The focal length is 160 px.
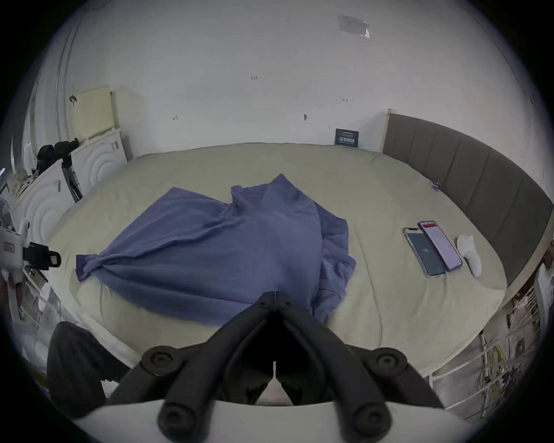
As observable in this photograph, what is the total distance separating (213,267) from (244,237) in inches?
2.81

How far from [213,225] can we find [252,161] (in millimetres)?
455

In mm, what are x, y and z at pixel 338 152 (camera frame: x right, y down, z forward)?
(338, -385, 819)

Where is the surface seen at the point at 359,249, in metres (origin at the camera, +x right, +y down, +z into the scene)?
(0.160, 0.053, 0.292)

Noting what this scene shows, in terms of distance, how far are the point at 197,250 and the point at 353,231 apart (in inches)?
12.07

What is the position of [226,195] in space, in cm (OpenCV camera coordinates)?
(-13.8, -7.2, 43.3)

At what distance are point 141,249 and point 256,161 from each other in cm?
55.9

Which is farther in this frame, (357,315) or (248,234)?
(248,234)

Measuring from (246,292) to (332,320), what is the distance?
12.4 centimetres

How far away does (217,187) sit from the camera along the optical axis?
0.475 meters

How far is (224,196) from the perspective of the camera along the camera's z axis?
0.430m

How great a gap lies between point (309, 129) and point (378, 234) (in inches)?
37.19

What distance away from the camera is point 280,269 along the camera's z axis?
0.223 metres

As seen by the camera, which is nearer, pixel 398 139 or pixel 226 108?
pixel 398 139

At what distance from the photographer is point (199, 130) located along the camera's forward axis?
3.306 ft

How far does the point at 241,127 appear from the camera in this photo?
100.7cm

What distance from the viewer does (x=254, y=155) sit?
75.9 centimetres

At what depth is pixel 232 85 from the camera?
819 millimetres

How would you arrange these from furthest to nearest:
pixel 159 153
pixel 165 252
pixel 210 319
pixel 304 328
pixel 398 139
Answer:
1. pixel 159 153
2. pixel 398 139
3. pixel 165 252
4. pixel 210 319
5. pixel 304 328

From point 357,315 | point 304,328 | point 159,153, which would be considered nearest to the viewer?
point 304,328

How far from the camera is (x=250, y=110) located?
0.932m

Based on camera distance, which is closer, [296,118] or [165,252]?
[165,252]

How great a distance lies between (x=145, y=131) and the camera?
0.970 meters
